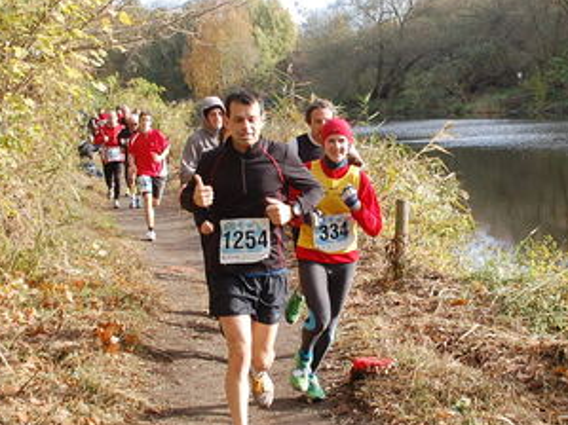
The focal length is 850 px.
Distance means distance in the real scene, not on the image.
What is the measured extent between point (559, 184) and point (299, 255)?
18.6 m

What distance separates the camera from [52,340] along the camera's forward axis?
6.24 meters

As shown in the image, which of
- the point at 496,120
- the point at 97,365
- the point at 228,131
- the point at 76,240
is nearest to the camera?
the point at 228,131

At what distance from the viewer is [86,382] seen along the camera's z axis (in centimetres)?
538

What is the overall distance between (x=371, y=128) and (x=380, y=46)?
46663 mm

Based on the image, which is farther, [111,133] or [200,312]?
[111,133]

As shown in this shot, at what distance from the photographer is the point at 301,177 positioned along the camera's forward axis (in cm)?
494

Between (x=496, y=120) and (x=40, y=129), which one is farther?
(x=496, y=120)

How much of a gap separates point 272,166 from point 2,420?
1.97 m

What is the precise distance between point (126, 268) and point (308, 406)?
14.0 ft

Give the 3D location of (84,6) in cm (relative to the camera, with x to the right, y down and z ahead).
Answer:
(-152, -159, 665)

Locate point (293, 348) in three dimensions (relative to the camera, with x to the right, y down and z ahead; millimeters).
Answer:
(86, 1094, 6934)

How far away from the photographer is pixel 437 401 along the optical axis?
17.3ft

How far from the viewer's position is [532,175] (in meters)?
24.7

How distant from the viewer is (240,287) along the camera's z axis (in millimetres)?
4613

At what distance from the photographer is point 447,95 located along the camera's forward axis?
62449mm

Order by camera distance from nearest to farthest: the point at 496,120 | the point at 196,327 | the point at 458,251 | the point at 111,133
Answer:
the point at 196,327 → the point at 458,251 → the point at 111,133 → the point at 496,120

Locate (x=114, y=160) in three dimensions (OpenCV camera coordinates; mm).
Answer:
(-3156, -990, 16297)

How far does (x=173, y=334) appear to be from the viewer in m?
7.25

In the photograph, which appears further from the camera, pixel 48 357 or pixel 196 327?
pixel 196 327

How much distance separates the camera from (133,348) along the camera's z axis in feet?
21.7

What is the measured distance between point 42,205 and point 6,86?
71.8 inches

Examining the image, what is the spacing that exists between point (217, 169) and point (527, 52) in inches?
2376
